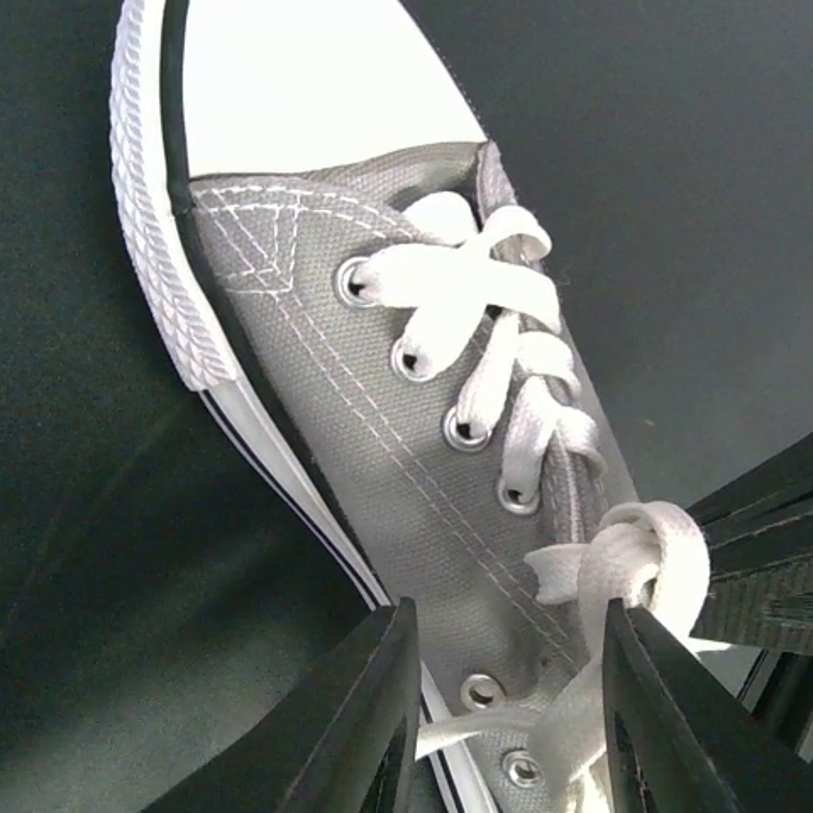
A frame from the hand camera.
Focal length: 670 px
**Which way, and how far, should the hand shift sideways to be centered on the shoe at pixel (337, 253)? Tell me briefly.**
3.1 cm to the left, roughly.

**What's the depth of the shoe in this frame? Tell me briefly.**
I'd say 11.6 cm.

**Tell me whether the shoe is above or below the gripper axis in the wrist view, and how far. Tell me briefly.**
A correction of 4.6 cm up.

